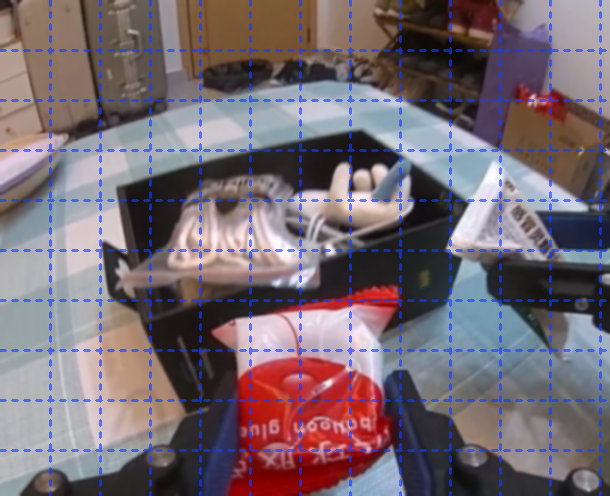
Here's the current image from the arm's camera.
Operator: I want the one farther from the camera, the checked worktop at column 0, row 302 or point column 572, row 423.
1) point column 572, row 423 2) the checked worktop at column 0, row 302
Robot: 2)
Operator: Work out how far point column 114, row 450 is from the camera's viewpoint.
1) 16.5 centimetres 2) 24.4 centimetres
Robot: 1)
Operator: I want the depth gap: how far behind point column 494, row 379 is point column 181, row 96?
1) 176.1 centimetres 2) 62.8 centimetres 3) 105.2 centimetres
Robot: 1)
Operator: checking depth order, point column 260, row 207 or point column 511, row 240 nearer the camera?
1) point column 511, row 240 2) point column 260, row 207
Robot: 1)
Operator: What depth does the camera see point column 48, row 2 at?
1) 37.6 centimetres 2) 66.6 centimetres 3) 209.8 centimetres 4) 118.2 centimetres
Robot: 4)
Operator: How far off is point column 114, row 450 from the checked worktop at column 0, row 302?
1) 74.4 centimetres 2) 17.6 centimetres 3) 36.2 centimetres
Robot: 2)
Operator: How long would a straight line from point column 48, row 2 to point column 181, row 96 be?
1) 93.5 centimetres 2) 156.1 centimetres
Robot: 1)
